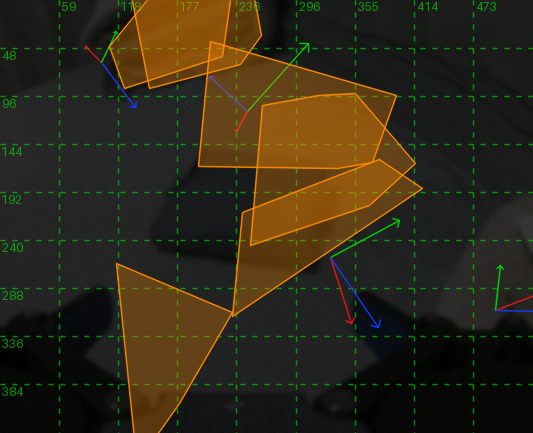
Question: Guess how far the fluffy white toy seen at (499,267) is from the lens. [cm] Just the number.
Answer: 29.4

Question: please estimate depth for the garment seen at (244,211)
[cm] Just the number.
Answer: 40.9

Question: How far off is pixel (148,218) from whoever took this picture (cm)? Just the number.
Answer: 48.7

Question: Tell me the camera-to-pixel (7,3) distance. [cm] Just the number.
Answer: 144.6

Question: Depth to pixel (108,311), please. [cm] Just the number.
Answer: 11.2

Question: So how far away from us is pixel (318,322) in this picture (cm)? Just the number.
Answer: 34.5

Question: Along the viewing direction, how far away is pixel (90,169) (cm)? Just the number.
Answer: 60.7

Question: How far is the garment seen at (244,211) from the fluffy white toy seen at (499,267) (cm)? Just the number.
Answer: 27.1

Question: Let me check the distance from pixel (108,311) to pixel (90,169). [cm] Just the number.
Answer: 57.0

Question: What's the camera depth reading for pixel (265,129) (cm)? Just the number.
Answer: 61.7

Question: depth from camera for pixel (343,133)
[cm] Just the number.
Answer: 56.5

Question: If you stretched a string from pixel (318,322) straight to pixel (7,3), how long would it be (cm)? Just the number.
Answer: 224.7

